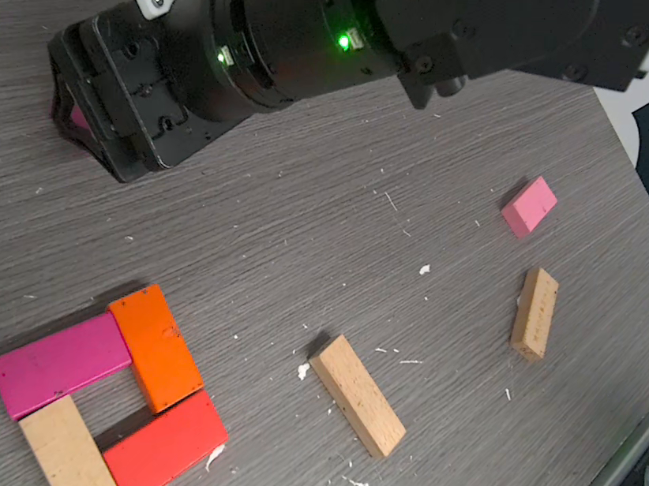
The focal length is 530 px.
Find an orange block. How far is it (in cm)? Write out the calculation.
Location: (156, 347)
Edges: (131, 294), (179, 401)
Apparent span = √((179 - 131)² + (401 - 294)²) = 117 px
True span ≈ 6.0 cm
Depth = focal length × true span / apparent span = 530 × 6.0 / 117 = 27.2 cm
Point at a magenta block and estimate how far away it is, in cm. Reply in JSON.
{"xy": [63, 364], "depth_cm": 26.1}
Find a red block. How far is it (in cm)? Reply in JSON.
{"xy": [166, 449], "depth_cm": 27.4}
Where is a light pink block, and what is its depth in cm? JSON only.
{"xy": [529, 204], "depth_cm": 48.6}
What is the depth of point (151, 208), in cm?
32.4
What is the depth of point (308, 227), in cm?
37.6
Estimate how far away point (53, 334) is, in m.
0.28
